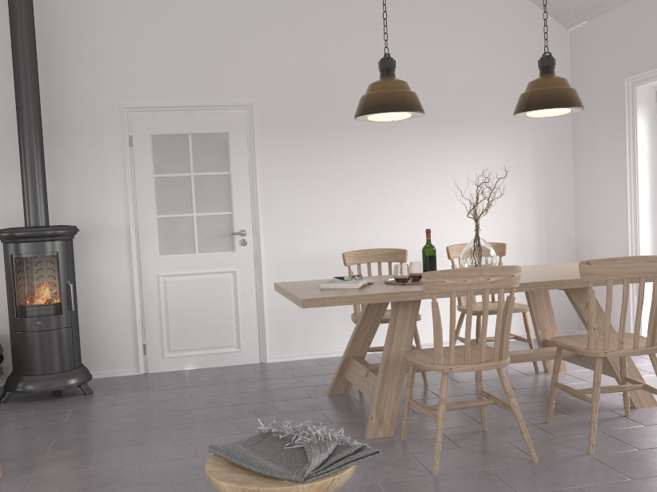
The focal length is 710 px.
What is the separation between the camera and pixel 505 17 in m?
6.03

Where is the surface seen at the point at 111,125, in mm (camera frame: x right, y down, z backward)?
(-1653, -916, -5376)

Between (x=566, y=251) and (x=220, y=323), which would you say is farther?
(x=566, y=251)

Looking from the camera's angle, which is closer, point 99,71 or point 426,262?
point 426,262

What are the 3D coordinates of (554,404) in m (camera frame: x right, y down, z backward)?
(1.31, 0.92, -4.12)

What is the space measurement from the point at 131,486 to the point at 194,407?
1.29m

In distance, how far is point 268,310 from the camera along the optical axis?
5679mm

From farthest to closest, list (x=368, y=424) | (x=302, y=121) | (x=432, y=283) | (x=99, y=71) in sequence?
1. (x=302, y=121)
2. (x=99, y=71)
3. (x=368, y=424)
4. (x=432, y=283)

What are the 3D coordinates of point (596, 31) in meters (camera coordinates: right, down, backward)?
(2.15, -1.72, -5.77)

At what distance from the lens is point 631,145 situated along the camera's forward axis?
5442 mm

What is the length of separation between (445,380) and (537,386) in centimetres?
160

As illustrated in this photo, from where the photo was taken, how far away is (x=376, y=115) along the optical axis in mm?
4037

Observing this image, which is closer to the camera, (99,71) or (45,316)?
(45,316)

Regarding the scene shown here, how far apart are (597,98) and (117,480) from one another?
467 centimetres

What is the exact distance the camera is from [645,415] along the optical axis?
3831 mm

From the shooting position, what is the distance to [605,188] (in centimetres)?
577

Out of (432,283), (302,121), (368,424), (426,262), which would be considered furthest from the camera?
(302,121)

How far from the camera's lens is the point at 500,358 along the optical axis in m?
3.28

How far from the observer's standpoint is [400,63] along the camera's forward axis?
5845 millimetres

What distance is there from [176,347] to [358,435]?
2.29 metres

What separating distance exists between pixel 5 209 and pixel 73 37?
1.38 m

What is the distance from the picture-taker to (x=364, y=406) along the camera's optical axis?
427cm

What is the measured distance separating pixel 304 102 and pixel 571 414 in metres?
3.13
